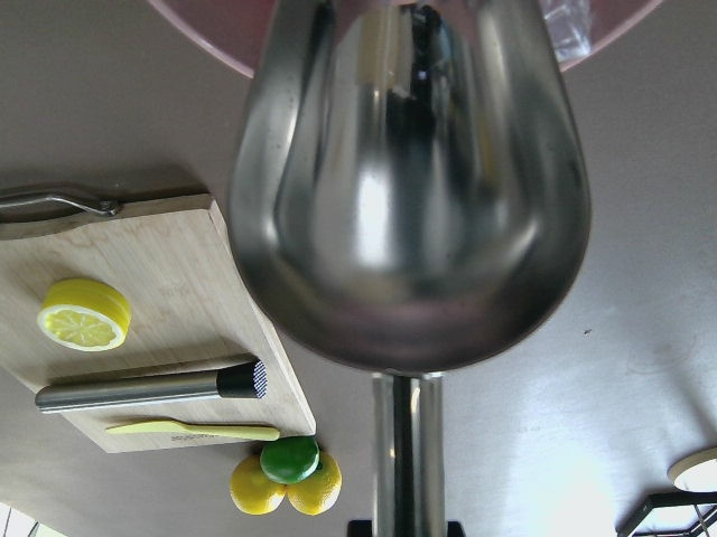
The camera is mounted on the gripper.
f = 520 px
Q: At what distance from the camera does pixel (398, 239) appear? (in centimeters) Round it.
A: The depth is 12 centimeters.
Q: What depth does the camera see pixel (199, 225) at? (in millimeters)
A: It's about 331 millimeters away.
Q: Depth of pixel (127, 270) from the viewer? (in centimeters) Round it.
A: The depth is 36 centimeters.
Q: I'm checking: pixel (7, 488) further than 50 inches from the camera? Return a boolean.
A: false
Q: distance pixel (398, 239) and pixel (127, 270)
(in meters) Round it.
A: Best guess: 0.29 meters.
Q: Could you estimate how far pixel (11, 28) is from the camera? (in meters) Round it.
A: 0.25 meters, roughly.
